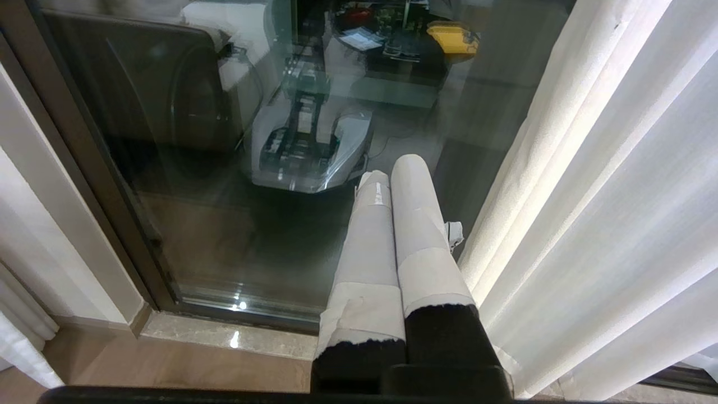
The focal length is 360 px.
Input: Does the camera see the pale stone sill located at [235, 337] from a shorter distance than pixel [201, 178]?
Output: No
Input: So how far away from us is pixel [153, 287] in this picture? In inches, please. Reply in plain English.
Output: In camera coordinates, pixel [153, 287] has a depth of 43.7 in.
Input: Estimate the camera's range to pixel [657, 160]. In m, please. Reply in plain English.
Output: The camera is separated from pixel [657, 160] by 0.566 m.
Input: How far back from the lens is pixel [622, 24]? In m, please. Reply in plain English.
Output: From where the picture was taken, pixel [622, 24] is about 0.464 m away.
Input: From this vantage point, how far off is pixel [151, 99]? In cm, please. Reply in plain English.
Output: From where the picture was taken, pixel [151, 99] is about 67.2 cm away.
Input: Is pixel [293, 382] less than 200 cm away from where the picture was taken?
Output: Yes
